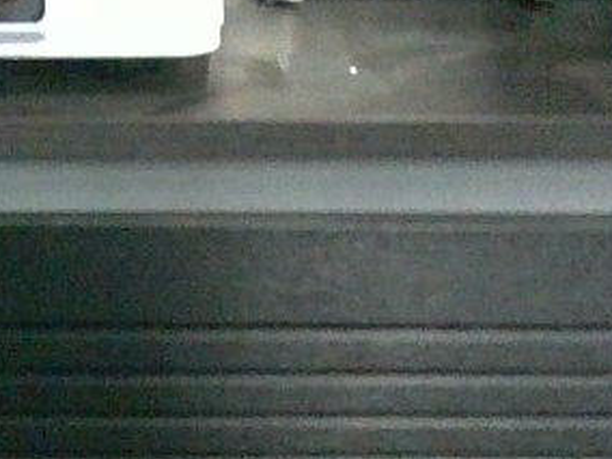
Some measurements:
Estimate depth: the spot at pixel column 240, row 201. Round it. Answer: 13 in.
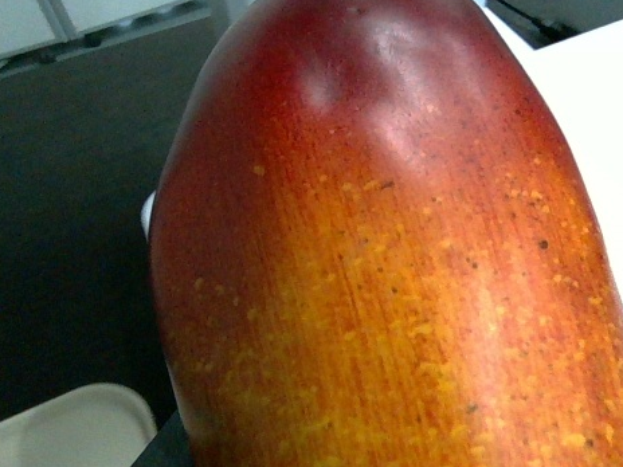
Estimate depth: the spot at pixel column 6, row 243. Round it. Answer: 16 in.
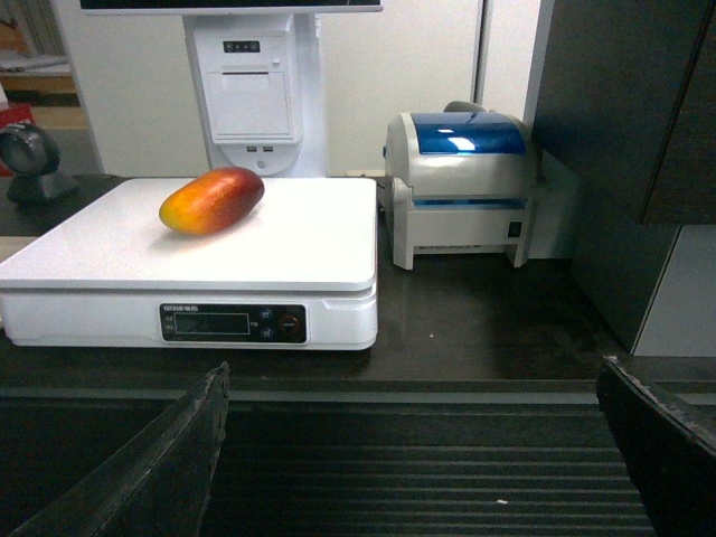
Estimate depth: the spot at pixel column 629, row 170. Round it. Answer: 13 in.
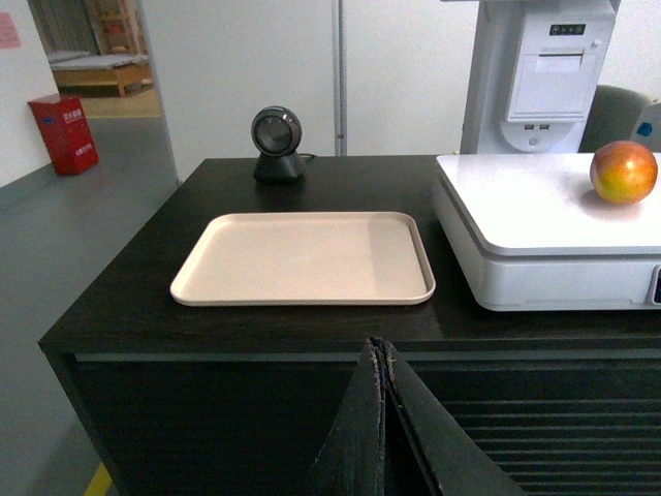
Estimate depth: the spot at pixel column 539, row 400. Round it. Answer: 17 in.
